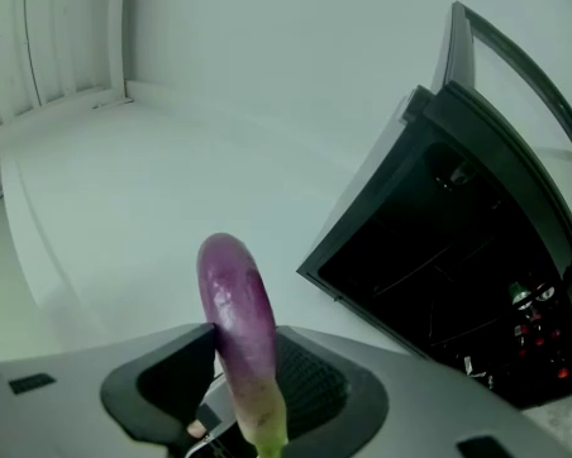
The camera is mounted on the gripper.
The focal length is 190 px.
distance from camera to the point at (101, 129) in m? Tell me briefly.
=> Depth: 0.672 m.
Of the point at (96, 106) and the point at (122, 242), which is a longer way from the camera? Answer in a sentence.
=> The point at (96, 106) is further away.
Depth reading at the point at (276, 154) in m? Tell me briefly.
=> Roughly 0.871 m from the viewpoint.
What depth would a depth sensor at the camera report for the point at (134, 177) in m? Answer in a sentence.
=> I'd say 0.548 m.
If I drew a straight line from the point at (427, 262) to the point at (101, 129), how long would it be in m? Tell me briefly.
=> Straight line: 1.412 m.
